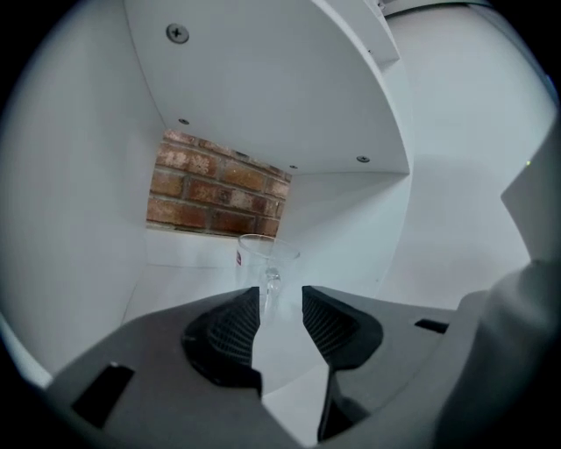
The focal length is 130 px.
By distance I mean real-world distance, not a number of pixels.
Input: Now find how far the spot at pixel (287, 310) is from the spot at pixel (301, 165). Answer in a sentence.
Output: As the crow flies, the spot at pixel (301, 165) to the spot at pixel (287, 310) is 24.9 centimetres.
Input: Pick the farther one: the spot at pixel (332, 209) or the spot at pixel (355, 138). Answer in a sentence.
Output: Comparing the spot at pixel (332, 209) with the spot at pixel (355, 138), the object at greater depth is the spot at pixel (332, 209).
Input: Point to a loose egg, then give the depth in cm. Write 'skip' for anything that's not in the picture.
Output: skip
